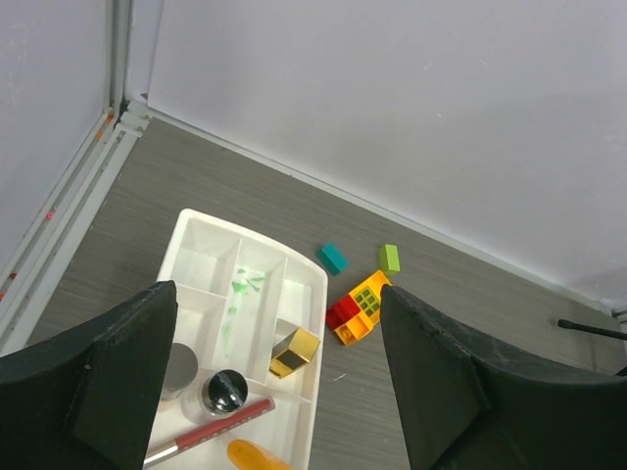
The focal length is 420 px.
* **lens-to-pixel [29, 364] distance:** 6.9 centimeters.
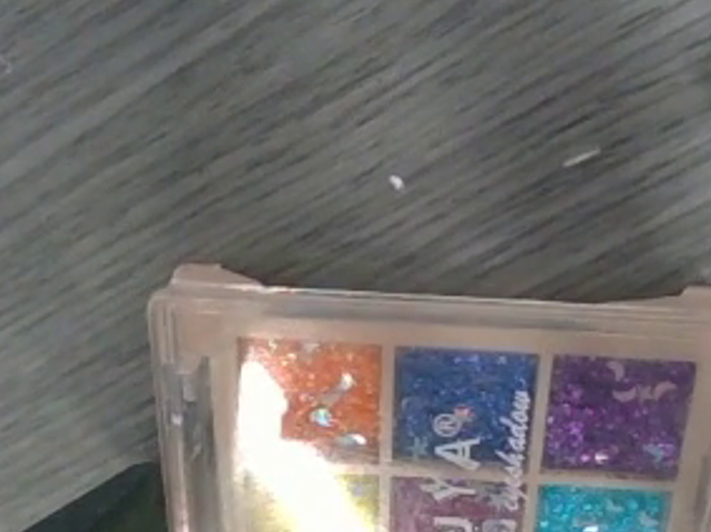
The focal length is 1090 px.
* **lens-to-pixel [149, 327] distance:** 14.2 centimeters.
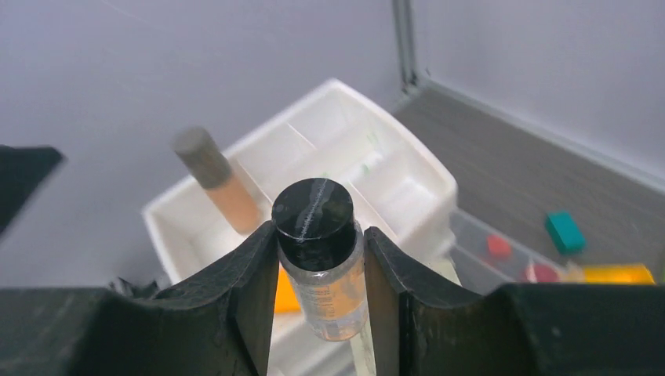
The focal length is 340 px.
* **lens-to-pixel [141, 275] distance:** 64.9 centimeters.
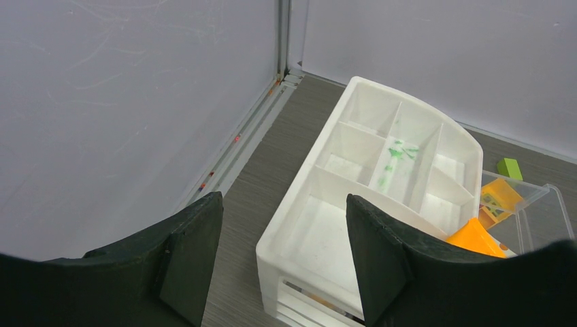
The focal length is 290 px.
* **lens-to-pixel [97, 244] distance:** 40.3 centimeters.
